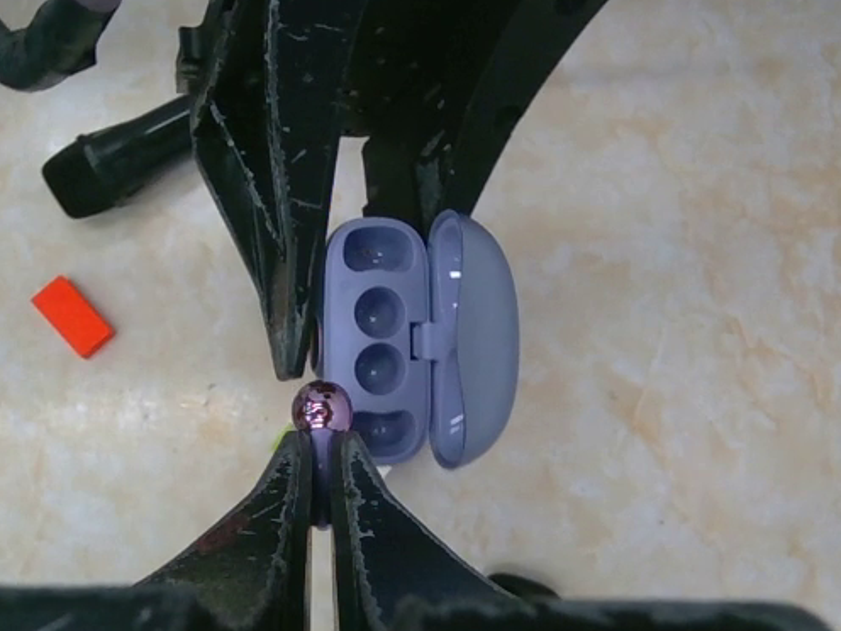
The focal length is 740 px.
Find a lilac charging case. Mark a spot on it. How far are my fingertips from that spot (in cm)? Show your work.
Where the fingertips would meet: at (326, 447), depth ≈ 14.9 cm
Lilac charging case: at (417, 350), depth ≈ 18.4 cm
Ahead = object depth − fingertip depth = 18.4 − 14.9 = 3.5 cm
Right of the fingertips ≈ 2.2 cm
Down from the fingertips ≈ -1.9 cm
Straight-line distance = √(ahead² + right² + down²) = √(3.5² + 2.2² + (-1.9)²) = 4.5 cm
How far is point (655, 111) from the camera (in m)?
0.513
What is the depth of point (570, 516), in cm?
47.1
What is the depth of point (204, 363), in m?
0.473
